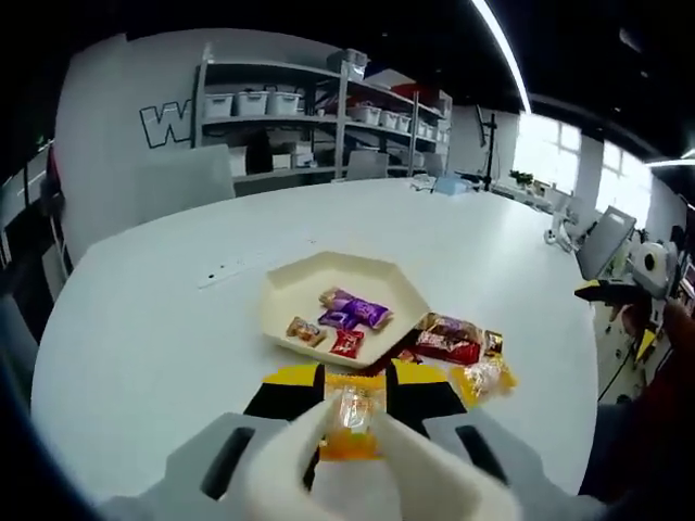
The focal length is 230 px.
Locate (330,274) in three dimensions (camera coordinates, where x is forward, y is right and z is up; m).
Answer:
(0.356, -0.034, -0.020)

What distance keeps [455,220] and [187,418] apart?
2.610ft

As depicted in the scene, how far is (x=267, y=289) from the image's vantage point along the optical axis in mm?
283

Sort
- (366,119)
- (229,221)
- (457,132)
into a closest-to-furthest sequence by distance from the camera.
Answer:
1. (229,221)
2. (366,119)
3. (457,132)

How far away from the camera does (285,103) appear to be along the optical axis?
1.67 meters

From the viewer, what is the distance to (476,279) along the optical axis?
0.38 meters

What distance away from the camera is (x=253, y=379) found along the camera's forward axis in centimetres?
19.4

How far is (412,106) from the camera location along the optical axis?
9.298ft

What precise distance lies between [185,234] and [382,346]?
57.9 centimetres

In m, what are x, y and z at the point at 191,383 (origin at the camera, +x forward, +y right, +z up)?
(0.172, -0.170, -0.130)

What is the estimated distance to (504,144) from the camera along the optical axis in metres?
3.86

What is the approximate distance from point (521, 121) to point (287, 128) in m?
4.92

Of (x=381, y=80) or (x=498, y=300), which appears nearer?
(x=498, y=300)

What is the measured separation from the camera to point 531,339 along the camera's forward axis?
0.24 metres

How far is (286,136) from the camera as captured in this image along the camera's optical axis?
2333mm

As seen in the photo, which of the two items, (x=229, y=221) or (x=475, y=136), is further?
(x=475, y=136)

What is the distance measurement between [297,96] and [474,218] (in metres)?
1.97

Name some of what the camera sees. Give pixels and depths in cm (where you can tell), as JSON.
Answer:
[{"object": "cream hexagonal tray", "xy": [291, 284], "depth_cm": 32.1}, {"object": "red-and-brown packet", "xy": [447, 340], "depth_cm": 23.2}, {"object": "purple packet", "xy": [359, 310], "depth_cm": 26.5}, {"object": "counter", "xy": [152, 326]}, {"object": "small brown-orange packet", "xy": [303, 330], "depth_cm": 23.7}, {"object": "yellow packet", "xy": [483, 377], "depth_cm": 18.5}]
